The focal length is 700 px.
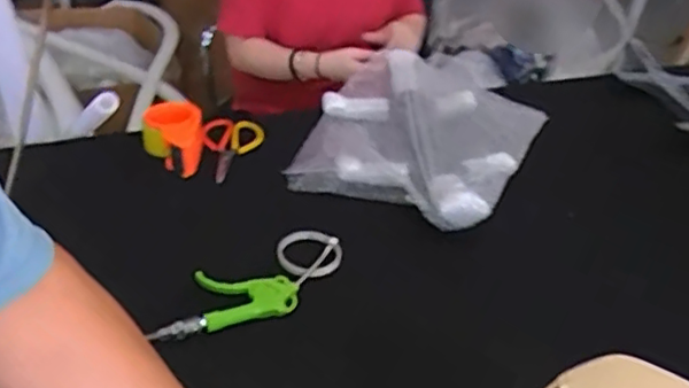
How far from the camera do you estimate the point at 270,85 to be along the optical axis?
1.433 m

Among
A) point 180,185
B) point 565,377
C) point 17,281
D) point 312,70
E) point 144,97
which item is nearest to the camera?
point 17,281

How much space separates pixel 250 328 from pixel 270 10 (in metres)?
0.797

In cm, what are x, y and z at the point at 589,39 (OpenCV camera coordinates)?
(67.2, -42.3, 192.1)

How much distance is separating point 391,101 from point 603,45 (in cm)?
90.1

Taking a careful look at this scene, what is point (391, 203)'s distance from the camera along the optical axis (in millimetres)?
1033

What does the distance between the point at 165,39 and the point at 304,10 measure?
810 millimetres

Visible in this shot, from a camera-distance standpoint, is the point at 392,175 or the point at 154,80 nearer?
the point at 392,175

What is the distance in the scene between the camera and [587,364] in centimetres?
48.4

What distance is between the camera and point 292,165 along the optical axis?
3.584 ft

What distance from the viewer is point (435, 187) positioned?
3.400 feet

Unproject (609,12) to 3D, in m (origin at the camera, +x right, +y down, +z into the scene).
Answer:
(0.713, -0.491, 1.891)

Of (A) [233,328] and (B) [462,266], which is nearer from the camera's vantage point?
(A) [233,328]

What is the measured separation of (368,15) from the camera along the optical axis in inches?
53.58

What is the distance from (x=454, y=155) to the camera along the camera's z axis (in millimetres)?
1089

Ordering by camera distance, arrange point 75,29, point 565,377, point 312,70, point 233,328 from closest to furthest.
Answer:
1. point 565,377
2. point 233,328
3. point 312,70
4. point 75,29

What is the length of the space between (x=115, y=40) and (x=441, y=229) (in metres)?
1.640

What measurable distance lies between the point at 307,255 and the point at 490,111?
0.492 metres

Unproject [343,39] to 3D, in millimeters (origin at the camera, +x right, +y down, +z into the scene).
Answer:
(-1, -308, 1398)

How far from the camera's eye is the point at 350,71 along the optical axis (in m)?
1.312

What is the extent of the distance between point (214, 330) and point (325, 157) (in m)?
0.373

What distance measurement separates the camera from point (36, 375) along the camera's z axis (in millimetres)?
438
